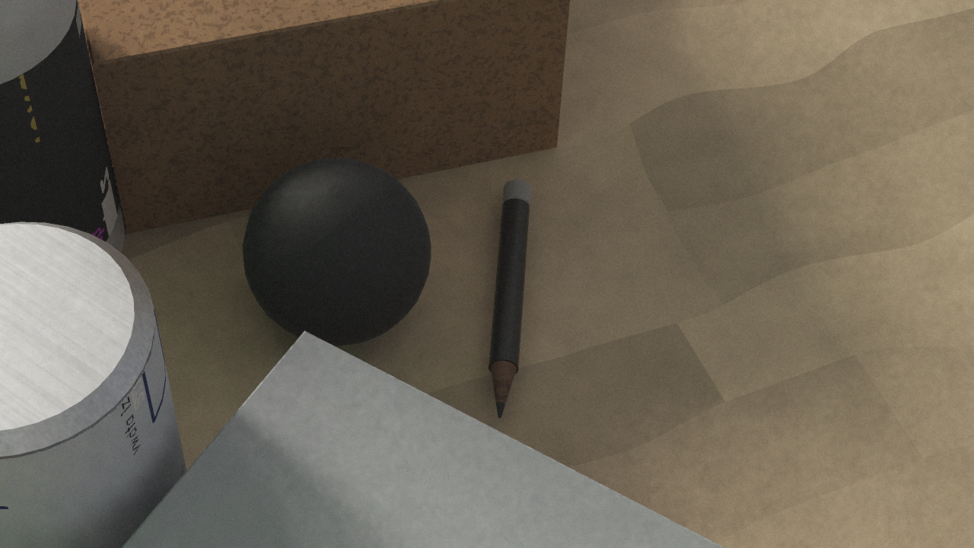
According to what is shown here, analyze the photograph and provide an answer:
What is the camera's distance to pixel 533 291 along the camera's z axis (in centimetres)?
54.7

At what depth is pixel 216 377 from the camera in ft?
1.72

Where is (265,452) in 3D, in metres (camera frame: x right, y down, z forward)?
(-0.052, 0.042, 0.401)

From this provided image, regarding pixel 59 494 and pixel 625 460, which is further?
pixel 625 460

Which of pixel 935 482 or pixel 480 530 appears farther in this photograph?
pixel 935 482

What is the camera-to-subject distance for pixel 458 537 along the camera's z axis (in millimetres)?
388

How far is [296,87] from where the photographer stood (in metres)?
0.53

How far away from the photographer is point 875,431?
517 millimetres

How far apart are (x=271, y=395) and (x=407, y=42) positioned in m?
0.15

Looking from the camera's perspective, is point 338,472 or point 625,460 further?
point 625,460

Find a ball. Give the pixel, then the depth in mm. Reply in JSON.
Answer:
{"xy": [337, 250], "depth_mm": 490}

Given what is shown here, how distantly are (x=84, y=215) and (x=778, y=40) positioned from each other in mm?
260

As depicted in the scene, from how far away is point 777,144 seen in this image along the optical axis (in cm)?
59.1

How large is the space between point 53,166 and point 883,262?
264 millimetres

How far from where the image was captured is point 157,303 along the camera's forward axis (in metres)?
0.54

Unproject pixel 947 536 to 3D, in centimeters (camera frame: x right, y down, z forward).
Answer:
(13.3, 7.6, 49.5)

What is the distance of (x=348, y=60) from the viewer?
526 millimetres

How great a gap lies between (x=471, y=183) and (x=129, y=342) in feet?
0.70
